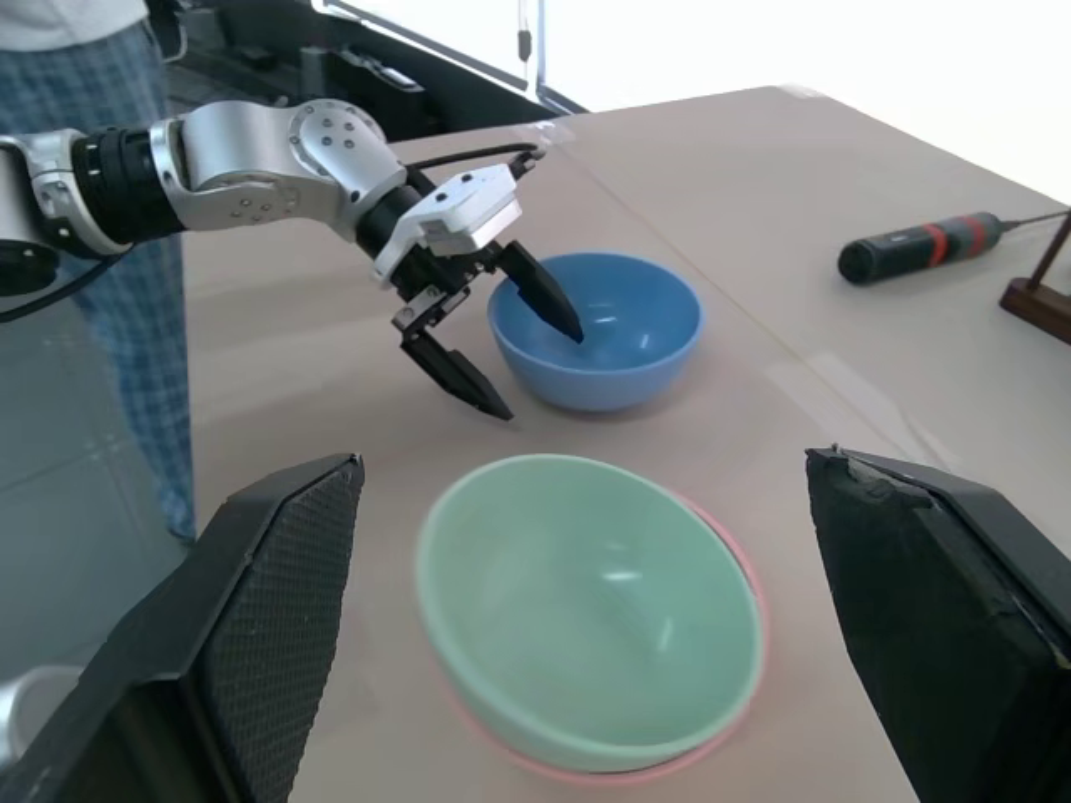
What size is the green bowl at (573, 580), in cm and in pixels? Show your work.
Actual size ≈ 12.6 cm
Edges: (512, 458), (663, 760)
Size in pixels = √((663 − 512)² + (760 − 458)²) = 338 px
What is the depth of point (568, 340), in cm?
43.9
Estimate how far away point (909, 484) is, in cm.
7.7
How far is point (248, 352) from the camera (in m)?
0.451
